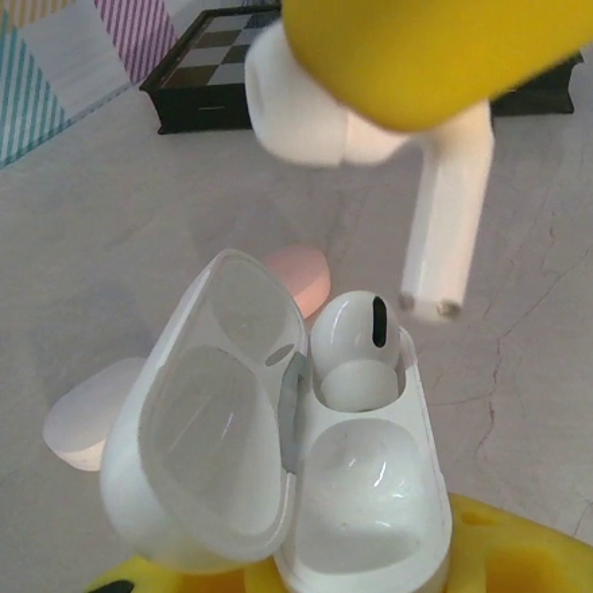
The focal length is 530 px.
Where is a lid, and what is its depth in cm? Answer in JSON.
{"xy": [217, 444], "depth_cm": 5.9}
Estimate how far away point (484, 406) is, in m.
0.252
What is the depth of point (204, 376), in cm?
6.5
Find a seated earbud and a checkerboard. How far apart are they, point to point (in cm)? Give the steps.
Seated earbud: at (355, 333), depth ~ 8.4 cm
Checkerboard: at (210, 61), depth ~ 46.6 cm
Gap across the image ~ 27.2 cm
Depth gap = 46.6 - 8.4 = 38.2 cm
Distance = sqrt(gap across the image**2 + depth gap**2) = sqrt(27.2**2 + 38.2**2) = 46.9 cm
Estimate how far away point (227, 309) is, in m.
0.079
